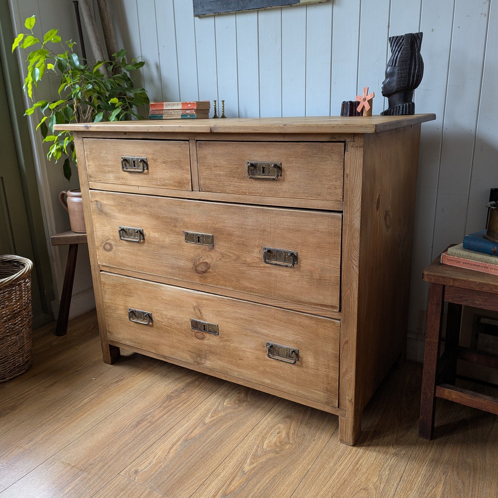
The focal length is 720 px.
true distance the wooden chest of drawers near column 256, row 249 to the red book near column 182, row 105: 0.68 m.
the surface at column 117, row 379 depth: 2.39 m.
the pink star ornament distance to camera: 2.17 m.
the terracotta jug depth (from camera): 2.61 m.
